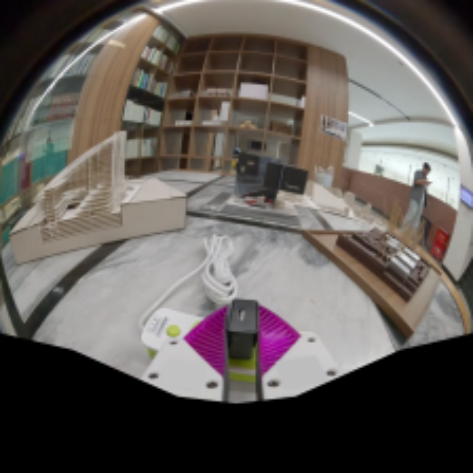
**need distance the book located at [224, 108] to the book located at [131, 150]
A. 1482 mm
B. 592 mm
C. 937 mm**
A

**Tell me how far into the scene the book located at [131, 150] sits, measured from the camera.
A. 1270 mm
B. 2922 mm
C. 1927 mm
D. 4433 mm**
C

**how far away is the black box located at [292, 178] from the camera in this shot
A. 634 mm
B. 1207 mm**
A

